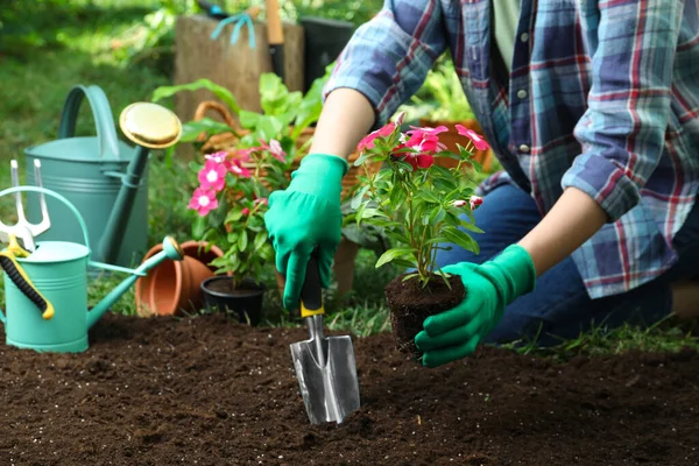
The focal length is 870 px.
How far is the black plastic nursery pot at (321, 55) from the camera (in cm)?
432.8
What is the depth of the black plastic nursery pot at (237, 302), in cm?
252.0
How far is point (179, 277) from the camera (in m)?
2.664
